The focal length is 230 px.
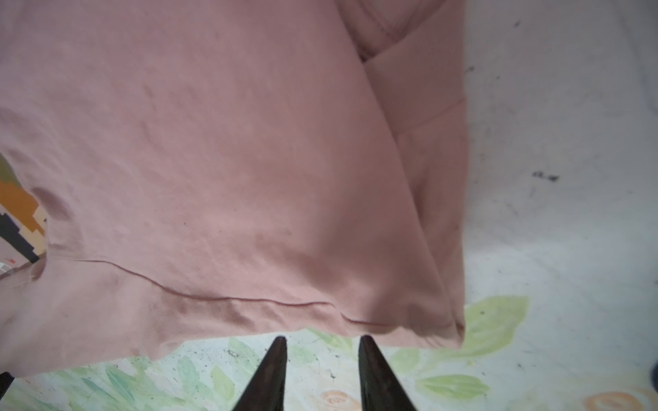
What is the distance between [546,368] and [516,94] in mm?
128

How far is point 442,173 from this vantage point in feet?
0.292

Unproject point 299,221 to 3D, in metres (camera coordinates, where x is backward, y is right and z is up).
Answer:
(-0.103, -0.010, -0.002)

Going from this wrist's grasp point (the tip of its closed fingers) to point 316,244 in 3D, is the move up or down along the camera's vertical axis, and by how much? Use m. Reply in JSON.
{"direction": "up", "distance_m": 0.039}

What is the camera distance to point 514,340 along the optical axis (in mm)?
115

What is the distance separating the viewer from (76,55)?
0.304 ft

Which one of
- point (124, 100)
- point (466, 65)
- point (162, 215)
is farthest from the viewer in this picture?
point (162, 215)

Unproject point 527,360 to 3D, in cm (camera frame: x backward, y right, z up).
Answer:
(-11.8, 10.6, -6.8)

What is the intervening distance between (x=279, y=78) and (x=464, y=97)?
65 millimetres

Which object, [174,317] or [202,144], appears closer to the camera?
[202,144]

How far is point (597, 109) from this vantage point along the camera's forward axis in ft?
0.239

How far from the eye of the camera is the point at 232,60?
0.082 metres

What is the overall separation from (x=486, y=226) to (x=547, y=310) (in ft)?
0.167

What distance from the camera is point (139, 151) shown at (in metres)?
0.104

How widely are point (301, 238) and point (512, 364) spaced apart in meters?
0.128

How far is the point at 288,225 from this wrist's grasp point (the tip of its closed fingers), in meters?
0.050

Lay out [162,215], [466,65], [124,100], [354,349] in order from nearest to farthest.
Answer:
1. [466,65]
2. [124,100]
3. [162,215]
4. [354,349]

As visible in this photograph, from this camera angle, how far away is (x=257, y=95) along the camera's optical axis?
0.085 m

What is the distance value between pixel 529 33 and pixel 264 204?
0.345 feet

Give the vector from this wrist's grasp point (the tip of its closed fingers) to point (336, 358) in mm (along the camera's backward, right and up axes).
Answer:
(-56, 10, -36)

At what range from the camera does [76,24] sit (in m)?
0.088

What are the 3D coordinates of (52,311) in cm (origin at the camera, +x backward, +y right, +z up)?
(-19.3, -22.8, -7.3)

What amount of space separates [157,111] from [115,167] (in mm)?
39

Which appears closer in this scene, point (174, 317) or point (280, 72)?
point (280, 72)

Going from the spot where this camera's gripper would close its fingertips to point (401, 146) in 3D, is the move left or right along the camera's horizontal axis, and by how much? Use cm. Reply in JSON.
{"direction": "right", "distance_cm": 3.1}

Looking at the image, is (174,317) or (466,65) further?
(174,317)

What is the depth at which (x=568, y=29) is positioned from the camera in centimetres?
6.7
